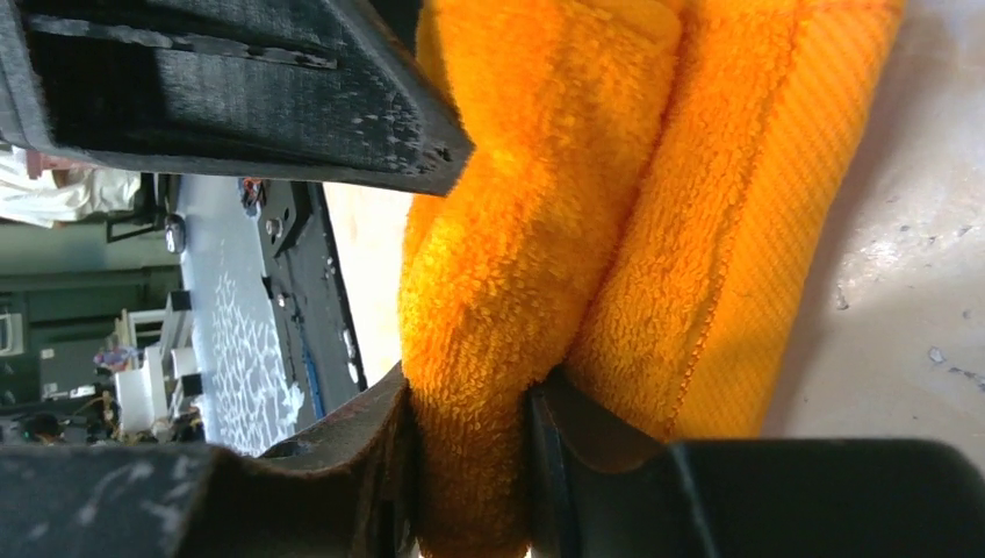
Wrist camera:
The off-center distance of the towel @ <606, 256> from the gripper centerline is 0.03 m right.
